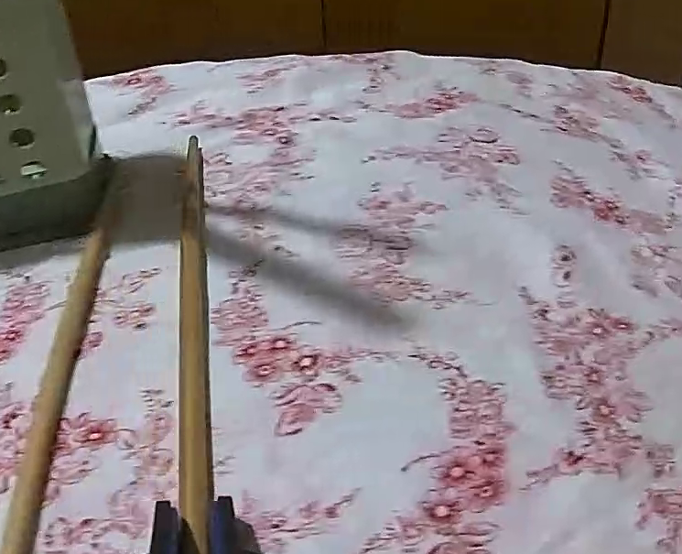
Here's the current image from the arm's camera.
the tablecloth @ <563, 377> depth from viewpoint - 16.3 centimeters
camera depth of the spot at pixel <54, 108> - 17.0 centimeters
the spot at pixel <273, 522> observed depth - 12.4 centimeters
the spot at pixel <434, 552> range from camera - 12.1 centimeters
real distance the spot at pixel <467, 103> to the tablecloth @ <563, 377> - 18.6 centimeters
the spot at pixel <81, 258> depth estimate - 18.9 centimeters
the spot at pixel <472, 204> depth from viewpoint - 22.7 centimeters
